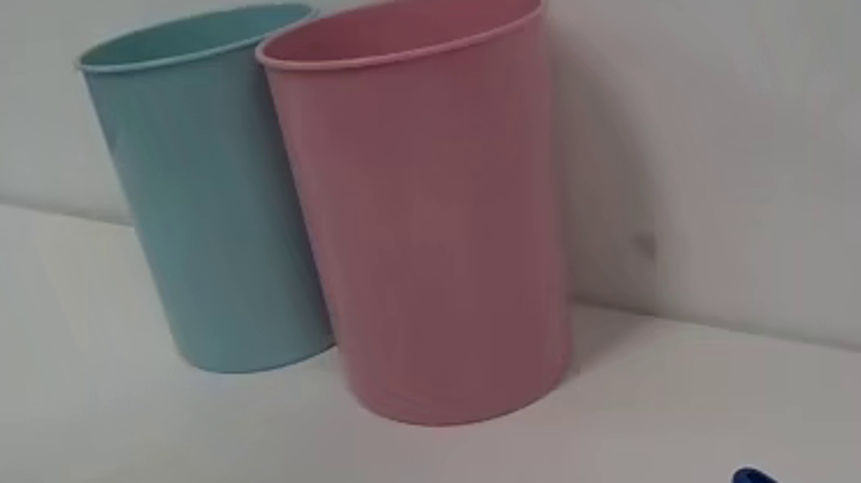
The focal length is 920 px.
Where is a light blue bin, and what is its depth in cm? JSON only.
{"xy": [196, 140], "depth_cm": 56.1}
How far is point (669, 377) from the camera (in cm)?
54.5
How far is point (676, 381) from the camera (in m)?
0.54
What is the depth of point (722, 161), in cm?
54.2
